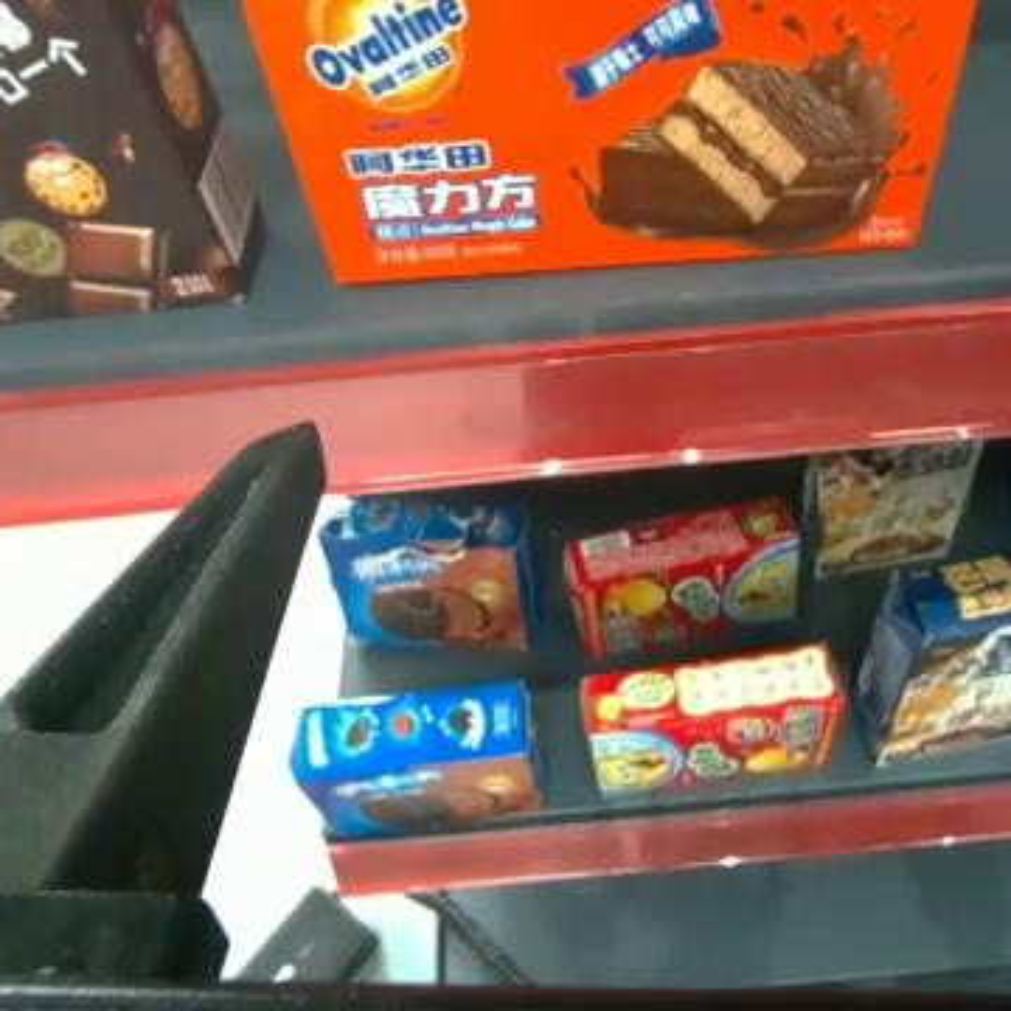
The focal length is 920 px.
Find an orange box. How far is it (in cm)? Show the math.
Pixel: (529, 136)
Edge pixels: (290, 141), (939, 141)
Apparent size = 939 - 290 = 649 px
Physical size ≈ 14.4 cm
Distance from the camera = focal length · physical size / apparent size = 920 · 14.4 / 649 = 20.4 cm
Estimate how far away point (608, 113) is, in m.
0.20
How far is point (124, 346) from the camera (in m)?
0.21
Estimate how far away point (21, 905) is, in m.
0.06
